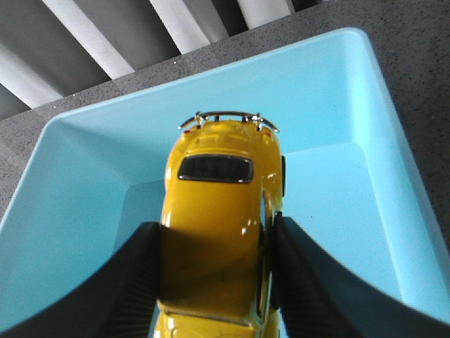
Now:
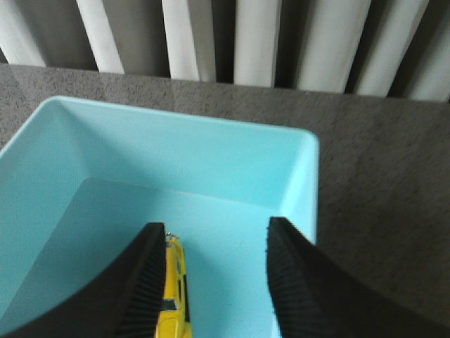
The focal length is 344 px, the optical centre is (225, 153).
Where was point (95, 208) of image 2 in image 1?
[150, 216]
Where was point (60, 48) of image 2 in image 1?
[68, 74]
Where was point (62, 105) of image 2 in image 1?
[65, 122]
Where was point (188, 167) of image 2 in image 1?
hidden
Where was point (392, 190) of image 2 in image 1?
out of view
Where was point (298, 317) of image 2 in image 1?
on the gripper
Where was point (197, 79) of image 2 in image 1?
[207, 42]
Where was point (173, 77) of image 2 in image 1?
[183, 53]
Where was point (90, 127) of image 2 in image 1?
[106, 134]
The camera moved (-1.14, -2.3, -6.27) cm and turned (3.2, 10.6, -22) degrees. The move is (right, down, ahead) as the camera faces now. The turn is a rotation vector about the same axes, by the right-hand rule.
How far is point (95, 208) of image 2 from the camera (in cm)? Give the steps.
Same point in image 1: (150, 216)
Lens distortion: small
With the camera's turn undone = (150, 216) rotated by (-3.2, -10.6, 22) degrees = (56, 192)
Shift in x = 56 − 95 = -39 px
Pixels from centre = 56 − 225 = -169 px
Depth = (focal length × move right − pixels from centre × move ahead) ÷ shift = (344 × (-1.14) − (-169) × (-6.27)) ÷ (-39) = (-392.16 − 1059.63) ÷ (-39) = -1451.79 ÷ (-39) = 37.2 cm
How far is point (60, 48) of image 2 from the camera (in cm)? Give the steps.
Same point in image 1: (68, 74)
Lens distortion: small
With the camera's turn undone = (68, 74) rotated by (-3.2, -10.6, 22) degrees = (31, 17)
Shift in y = 17 − 48 = -31 px
Pixels from centre = 17 − 153 = -136 px
Depth = (focal length × move down − pixels from centre × move ahead) ÷ shift = (344 × (-2.3) − (-136) × (-6.27)) ÷ (-31) = (-791.2 − 852.72) ÷ (-31) = -1643.92 ÷ (-31) = 53.0 cm
